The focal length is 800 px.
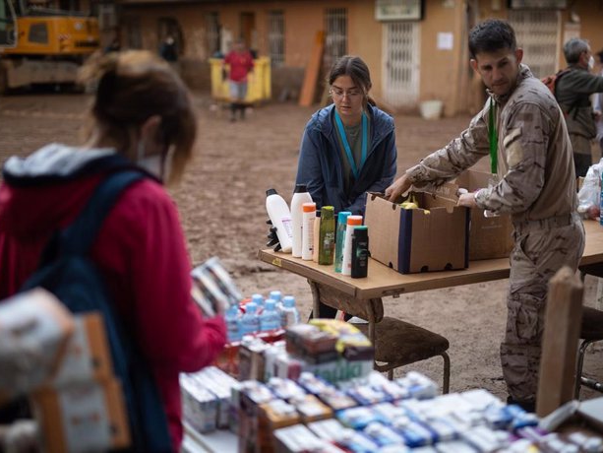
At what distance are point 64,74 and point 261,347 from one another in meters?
23.9

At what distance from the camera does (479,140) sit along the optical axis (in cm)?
416

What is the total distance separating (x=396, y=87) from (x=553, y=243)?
703 inches

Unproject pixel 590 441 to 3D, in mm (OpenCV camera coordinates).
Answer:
(832, 618, 2291)

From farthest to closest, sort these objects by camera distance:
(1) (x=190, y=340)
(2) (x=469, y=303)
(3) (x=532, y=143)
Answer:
(2) (x=469, y=303) > (3) (x=532, y=143) > (1) (x=190, y=340)

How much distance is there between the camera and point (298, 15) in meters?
23.6

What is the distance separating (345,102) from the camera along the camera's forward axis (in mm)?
4474

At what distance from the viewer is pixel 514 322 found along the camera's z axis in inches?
151

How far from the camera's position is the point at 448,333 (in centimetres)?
603

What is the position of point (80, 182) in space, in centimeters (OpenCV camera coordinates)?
(-56, -11, 202)

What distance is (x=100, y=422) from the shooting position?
1.84m

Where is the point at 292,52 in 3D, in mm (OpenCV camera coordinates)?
(-265, -5202, 23991)

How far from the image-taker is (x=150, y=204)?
6.61 ft

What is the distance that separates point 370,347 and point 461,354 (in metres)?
3.25

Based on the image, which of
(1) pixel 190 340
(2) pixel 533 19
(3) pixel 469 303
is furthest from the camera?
(2) pixel 533 19

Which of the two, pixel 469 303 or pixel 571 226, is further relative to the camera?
pixel 469 303

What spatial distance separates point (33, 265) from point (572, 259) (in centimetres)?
259

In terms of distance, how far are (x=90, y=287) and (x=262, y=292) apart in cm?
491

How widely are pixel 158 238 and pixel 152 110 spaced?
355 millimetres

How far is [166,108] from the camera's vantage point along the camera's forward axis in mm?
2124

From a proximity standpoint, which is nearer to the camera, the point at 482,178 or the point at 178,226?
the point at 178,226

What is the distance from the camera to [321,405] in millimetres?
2419

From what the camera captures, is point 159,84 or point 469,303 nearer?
point 159,84
